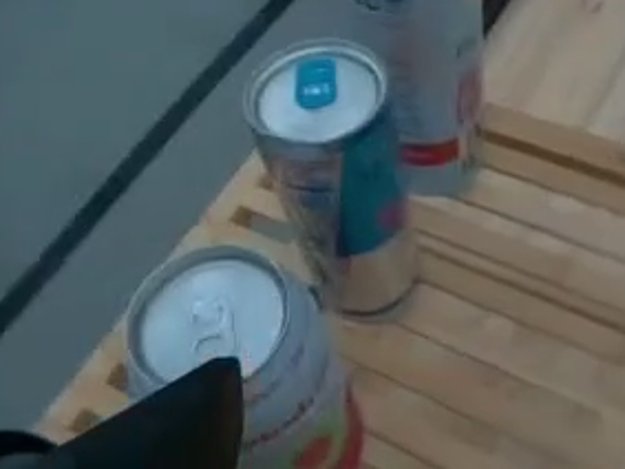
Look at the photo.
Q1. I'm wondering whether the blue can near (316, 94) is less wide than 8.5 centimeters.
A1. Yes.

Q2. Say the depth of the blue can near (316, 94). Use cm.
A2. About 24.8 centimeters.

